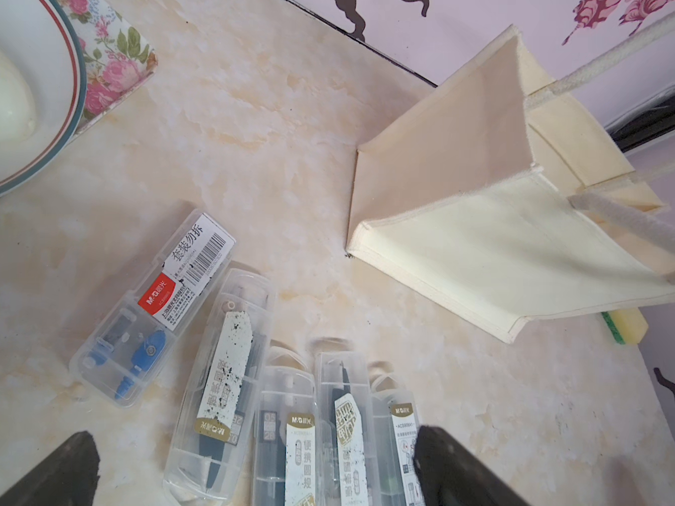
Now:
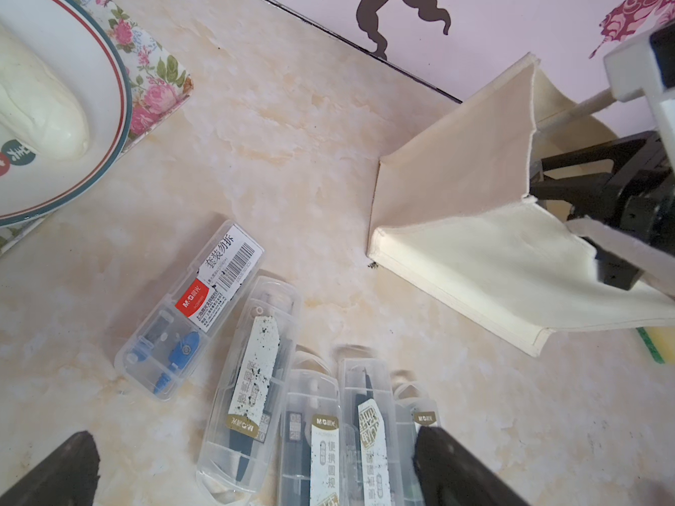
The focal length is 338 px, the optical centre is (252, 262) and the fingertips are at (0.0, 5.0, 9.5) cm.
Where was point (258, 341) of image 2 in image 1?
[230, 338]
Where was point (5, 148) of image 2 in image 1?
out of view
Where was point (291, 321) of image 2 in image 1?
[265, 315]
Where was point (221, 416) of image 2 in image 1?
[190, 419]
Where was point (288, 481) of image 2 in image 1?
[262, 484]
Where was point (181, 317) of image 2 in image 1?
[145, 315]
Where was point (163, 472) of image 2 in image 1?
[127, 483]
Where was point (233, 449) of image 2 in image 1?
[203, 455]
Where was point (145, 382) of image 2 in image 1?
[104, 388]
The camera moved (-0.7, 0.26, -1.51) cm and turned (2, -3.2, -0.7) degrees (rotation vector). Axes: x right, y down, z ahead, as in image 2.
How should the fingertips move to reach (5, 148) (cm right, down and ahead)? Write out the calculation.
Match in image 1: out of view, so can't triangulate
Depth ≈ 21.4 cm
Right of the camera ≈ -15.7 cm
Down from the camera ≈ -6.7 cm
Offset = (right, down, depth) - fingertips = (-15.7, -6.7, 21.4) - (0.0, 5.0, 9.5) = (-15.7, -11.7, 11.9) cm
Would the fingertips close on that exact spot? no
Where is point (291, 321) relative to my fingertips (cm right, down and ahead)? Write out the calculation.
Match in image 1: (265, 315)
Lens distortion: small
Without the rotation = (265, 315) rotated by (-2, 3.2, 0.7) degrees = (283, 328)
Shift in x = 283 - 291 = -8 px, too small to triangulate
Depth ≈ 25.0 cm
Right of the camera ≈ 2.9 cm
Down from the camera ≈ 4.1 cm
Offset = (right, down, depth) - fingertips = (2.9, 4.1, 25.0) - (0.0, 5.0, 9.5) = (2.9, -0.9, 15.5) cm
Would the fingertips close on that exact spot? no
